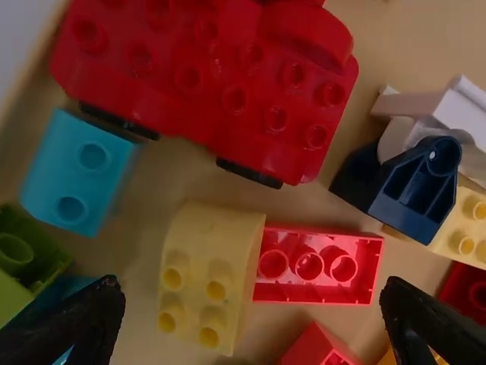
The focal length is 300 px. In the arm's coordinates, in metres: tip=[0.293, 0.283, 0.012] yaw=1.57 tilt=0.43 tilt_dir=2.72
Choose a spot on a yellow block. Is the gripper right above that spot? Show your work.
Yellow block: at (204, 277)
Spot straight below the gripper: (247, 285)
Gap right in the picture: about -0.014 m
Gap up in the picture: about 0.002 m
Picture right, in the arm's axes = (cos(yaw), sin(yaw)) = (cos(1.57), sin(1.57)) = (0.001, 1.000)
Picture up, in the arm's axes = (-sin(yaw), cos(yaw)) = (-1.000, 0.001)
Move = gap right * picture right + gap up * picture up = -0.014 * (0.001, 1.000) + 0.002 * (-1.000, 0.001) = (-0.002, -0.014) m
New position = tip + move = (0.293, 0.283) + (-0.002, -0.014) = (0.291, 0.269) m
Length of the move = sqrt((-0.002)^2 + (-0.014)^2) = 0.014 m
Lined up (within 0.02 m)? 0.014 < 0.02, so yes
